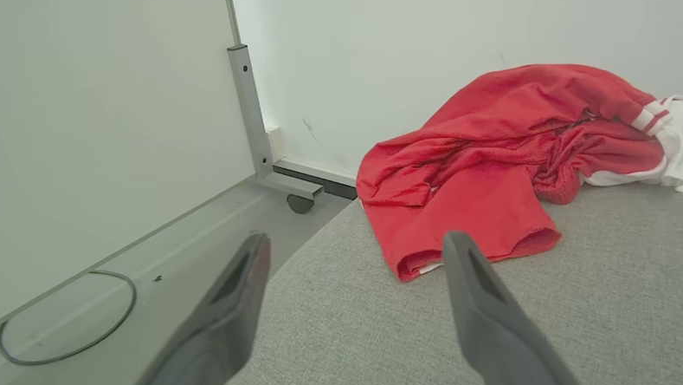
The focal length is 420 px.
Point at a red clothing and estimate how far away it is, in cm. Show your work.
Pixel: (529, 130)
Edge pixels: (383, 249), (631, 85)
Size in the image = sqrt((631 - 383)**2 + (249 - 85)**2) = 297 px
True size ~ 22.8 cm
Depth = focal length * true size / size in the image = 420 * 22.8 / 297 = 32.2 cm
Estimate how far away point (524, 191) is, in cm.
31.7
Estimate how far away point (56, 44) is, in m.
0.613
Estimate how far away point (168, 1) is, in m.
0.740
